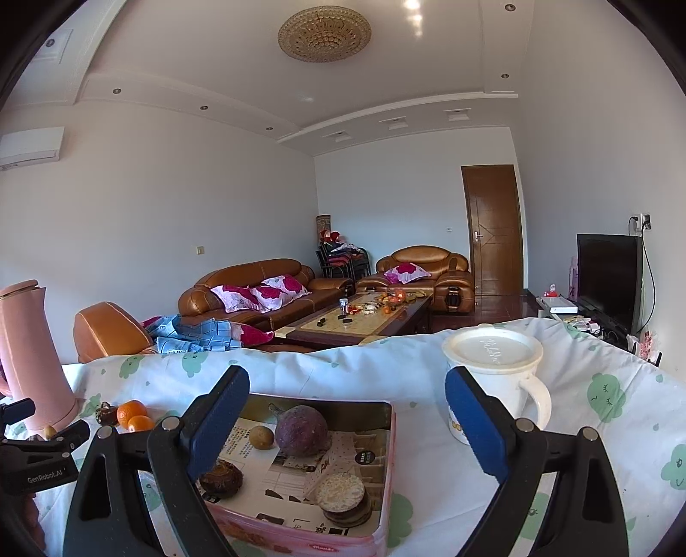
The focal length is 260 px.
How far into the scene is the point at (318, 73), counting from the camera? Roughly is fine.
7 feet

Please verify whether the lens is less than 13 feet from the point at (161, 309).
yep

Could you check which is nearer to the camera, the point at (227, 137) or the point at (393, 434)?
the point at (393, 434)

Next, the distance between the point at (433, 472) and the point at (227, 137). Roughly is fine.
13 feet

